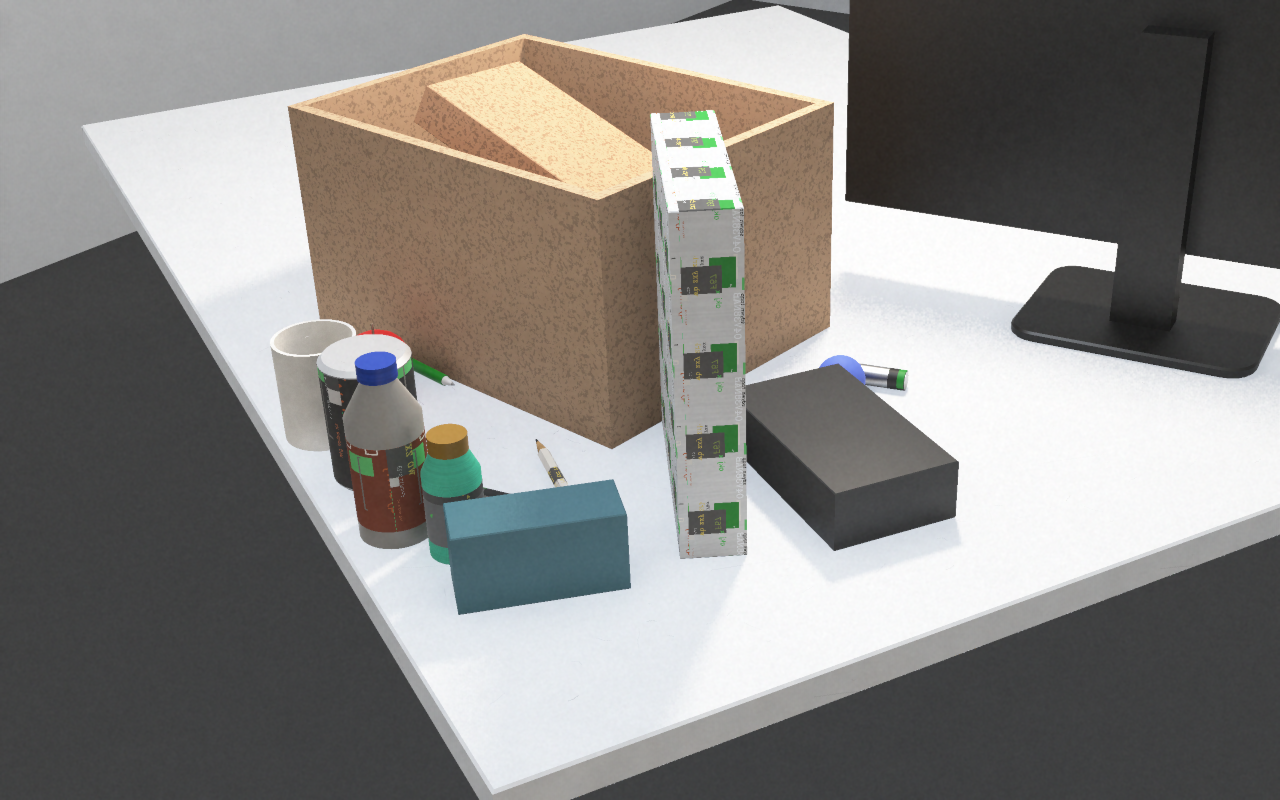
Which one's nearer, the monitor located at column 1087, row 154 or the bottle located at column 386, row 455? the bottle
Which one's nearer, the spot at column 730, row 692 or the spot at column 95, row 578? the spot at column 730, row 692
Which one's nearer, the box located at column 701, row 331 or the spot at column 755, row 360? the box located at column 701, row 331
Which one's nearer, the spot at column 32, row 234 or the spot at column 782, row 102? the spot at column 782, row 102
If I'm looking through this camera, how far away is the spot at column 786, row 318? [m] about 1.43 m
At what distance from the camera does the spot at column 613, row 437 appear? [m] about 1.30 m
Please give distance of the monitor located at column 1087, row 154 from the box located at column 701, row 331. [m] about 0.54 m
